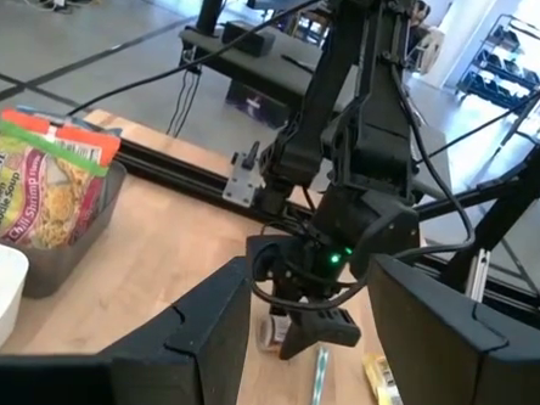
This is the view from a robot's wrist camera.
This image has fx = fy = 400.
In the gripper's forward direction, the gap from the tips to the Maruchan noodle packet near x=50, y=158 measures 31.7 cm.
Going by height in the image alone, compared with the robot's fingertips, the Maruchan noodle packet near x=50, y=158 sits higher.
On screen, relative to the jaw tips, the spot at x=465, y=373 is lower.
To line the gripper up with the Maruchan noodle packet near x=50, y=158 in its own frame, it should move 25.1 cm to the left and 4.9 cm down.
